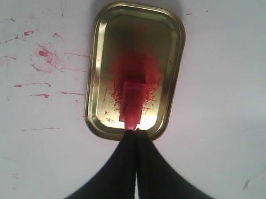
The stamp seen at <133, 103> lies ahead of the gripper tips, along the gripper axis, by 7.4 centimeters.
